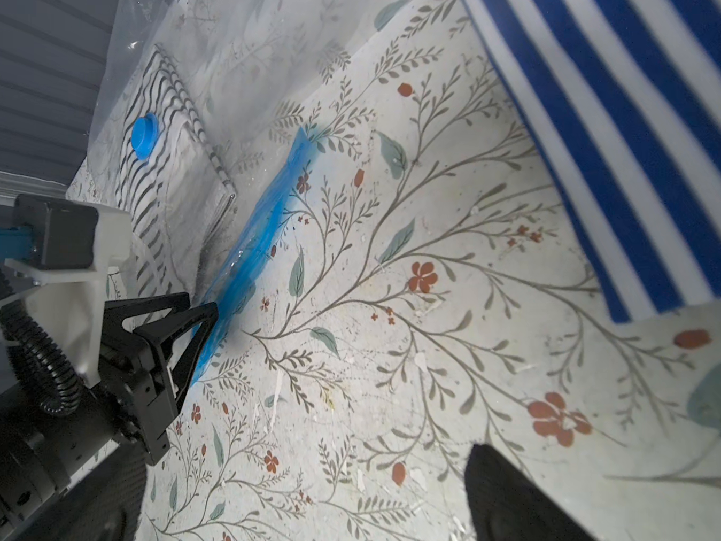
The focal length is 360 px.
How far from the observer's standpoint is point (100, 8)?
408 millimetres

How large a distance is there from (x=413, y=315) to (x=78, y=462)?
18.9cm

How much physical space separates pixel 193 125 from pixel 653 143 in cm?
35.2

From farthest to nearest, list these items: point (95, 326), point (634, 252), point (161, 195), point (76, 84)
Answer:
1. point (76, 84)
2. point (161, 195)
3. point (95, 326)
4. point (634, 252)

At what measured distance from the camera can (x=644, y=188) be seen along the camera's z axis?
0.089 m

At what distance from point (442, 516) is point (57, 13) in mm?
628

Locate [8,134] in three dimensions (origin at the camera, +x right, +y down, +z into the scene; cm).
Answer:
(-60.5, -21.7, 52.8)

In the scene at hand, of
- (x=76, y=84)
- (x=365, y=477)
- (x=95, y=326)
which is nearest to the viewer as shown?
(x=95, y=326)

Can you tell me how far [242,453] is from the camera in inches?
10.47

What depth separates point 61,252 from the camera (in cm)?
14.4

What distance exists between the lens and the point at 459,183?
0.182m

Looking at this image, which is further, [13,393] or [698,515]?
[13,393]

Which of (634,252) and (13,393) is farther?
(13,393)

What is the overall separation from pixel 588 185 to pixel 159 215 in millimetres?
391

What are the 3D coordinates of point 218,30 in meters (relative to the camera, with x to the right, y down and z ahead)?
(-0.138, -0.217, 0.326)

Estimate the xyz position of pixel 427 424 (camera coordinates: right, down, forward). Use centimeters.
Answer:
(3.1, 7.0, 18.4)

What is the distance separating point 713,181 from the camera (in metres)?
0.084

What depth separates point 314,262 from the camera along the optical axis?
23.4 centimetres

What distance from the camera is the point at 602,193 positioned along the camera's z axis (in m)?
0.093

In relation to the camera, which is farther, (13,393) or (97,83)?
(97,83)

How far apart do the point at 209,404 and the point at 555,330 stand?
0.265 meters

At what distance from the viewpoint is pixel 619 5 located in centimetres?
9.2

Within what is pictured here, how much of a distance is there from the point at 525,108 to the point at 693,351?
0.095 meters
